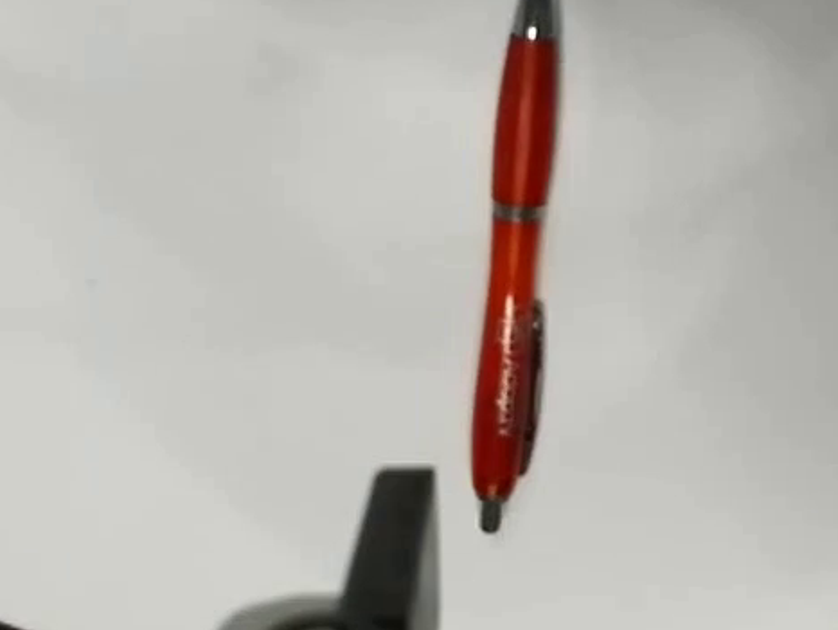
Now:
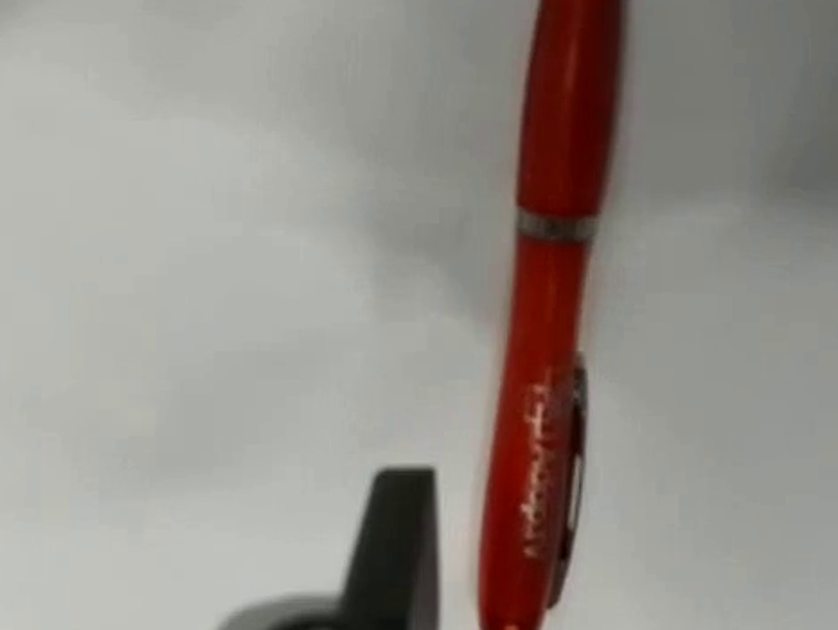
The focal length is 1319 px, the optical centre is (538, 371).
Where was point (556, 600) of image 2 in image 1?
[526, 469]
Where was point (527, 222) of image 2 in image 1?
[499, 210]
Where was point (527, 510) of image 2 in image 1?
[500, 403]
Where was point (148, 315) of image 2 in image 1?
[251, 269]
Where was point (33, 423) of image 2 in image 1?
[175, 341]
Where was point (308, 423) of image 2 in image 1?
[356, 343]
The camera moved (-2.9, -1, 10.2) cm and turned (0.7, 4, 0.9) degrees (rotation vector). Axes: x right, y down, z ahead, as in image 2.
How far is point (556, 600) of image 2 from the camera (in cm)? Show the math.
Match in image 1: (526, 469)
Lens distortion: small
With the camera's turn undone = (526, 469) rotated by (-0.7, -4, -0.9) degrees = (435, 486)
Shift in x = 435 - 556 = -121 px
Pixels from centre = 435 - 538 = -103 px
Depth = (focal length · move right - pixels from centre · move ahead) / shift = (1319 · (-2.9) - (-103) · 10.2) / (-121) = (-3825.1 - (-1050.6)) / (-121) = -2774.5 / (-121) = 22.9 cm
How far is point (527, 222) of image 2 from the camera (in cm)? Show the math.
Match in image 1: (499, 210)
Lens distortion: small
With the camera's turn undone = (499, 210) rotated by (-0.7, -4, -0.9) degrees = (404, 227)
Shift in x = 404 - 527 = -123 px
Pixels from centre = 404 - 538 = -134 px
Depth = (focal length · move right - pixels from centre · move ahead) / shift = (1319 · (-2.9) - (-134) · 10.2) / (-123) = (-3825.1 - (-1366.8)) / (-123) = -2458.3 / (-123) = 20.0 cm
